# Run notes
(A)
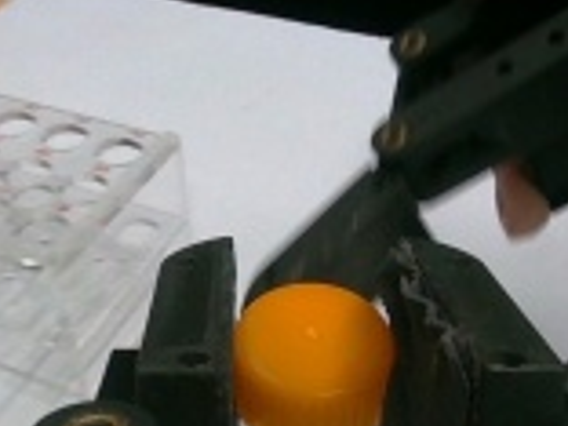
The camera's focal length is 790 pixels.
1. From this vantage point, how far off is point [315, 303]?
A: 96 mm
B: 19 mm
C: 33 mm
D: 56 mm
A: 96 mm
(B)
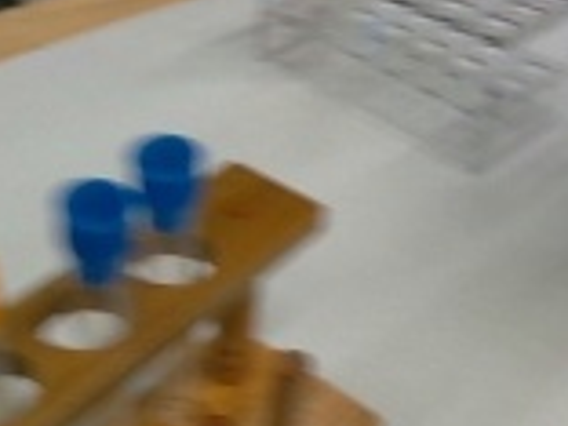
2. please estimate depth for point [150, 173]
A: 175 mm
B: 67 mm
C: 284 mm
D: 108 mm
A: 175 mm
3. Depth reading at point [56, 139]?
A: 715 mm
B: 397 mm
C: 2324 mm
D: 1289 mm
B: 397 mm
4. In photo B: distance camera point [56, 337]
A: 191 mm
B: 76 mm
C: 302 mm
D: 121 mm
A: 191 mm
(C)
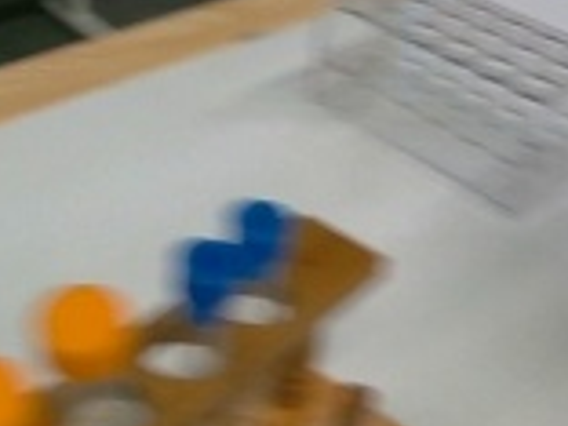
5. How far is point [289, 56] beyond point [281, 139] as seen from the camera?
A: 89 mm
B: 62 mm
A: 89 mm
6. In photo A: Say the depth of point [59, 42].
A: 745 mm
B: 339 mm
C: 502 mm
C: 502 mm
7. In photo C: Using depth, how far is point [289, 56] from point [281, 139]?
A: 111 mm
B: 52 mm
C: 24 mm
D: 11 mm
A: 111 mm
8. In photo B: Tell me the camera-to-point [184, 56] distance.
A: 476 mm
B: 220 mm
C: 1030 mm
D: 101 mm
A: 476 mm
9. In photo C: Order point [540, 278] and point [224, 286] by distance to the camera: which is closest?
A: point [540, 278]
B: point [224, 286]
B: point [224, 286]
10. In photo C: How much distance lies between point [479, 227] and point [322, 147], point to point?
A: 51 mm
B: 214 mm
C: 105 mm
C: 105 mm
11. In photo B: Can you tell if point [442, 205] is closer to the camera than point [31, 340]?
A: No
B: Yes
A: No
